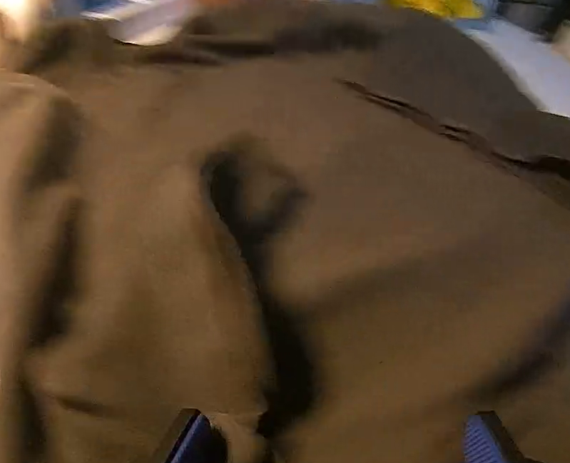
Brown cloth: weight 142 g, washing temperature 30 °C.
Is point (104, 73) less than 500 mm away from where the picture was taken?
Yes.
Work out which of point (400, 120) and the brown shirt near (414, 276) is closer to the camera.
brown shirt near (414, 276)
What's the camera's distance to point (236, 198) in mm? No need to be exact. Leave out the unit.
190
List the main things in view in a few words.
Brown cloth, gripper fingertips, yellow object, pale surface
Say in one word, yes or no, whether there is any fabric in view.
Yes
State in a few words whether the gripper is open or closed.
Open
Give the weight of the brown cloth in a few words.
142 g
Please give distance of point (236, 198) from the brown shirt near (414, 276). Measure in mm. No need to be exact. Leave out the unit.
83
